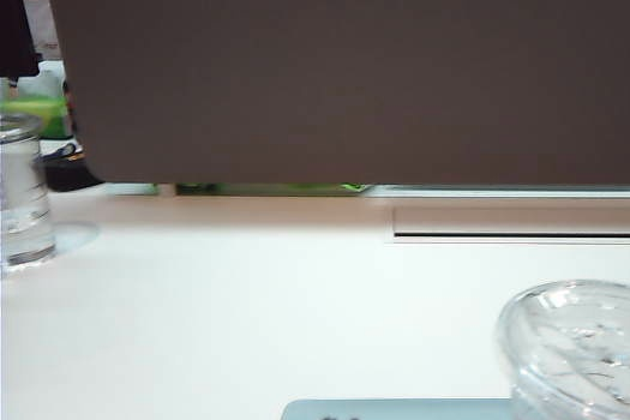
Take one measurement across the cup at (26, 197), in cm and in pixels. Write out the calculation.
Physical size: about 15.2 cm
Opposite edges: (25, 114), (28, 262)
Apparent size = sqrt((28 - 25)^2 + (262 - 114)^2) = 148 px
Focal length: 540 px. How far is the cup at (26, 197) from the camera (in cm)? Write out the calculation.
Depth = focal length * physical size / apparent size = 540 * 15.2 / 148 = 55.5 cm
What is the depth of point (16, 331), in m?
0.452
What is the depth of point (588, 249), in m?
0.608
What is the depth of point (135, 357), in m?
0.424
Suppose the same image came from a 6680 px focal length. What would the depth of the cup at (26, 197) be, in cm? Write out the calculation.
Depth = focal length * physical size / apparent size = 6680 * 15.2 / 148 = 686.1 cm
